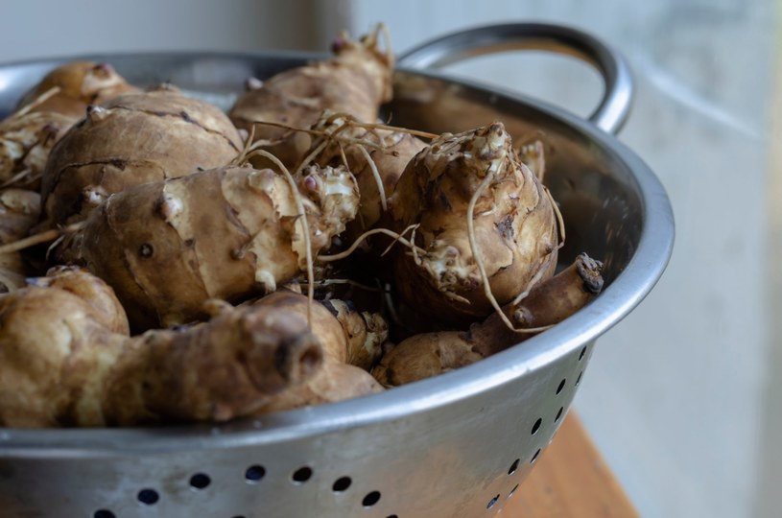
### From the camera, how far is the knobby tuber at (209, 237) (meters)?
0.372 meters

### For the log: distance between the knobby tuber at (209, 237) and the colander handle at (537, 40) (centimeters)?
23.7 centimeters

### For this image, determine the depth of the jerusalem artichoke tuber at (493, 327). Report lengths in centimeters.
38.3 centimeters

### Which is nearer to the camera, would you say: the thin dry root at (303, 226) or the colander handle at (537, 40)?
the thin dry root

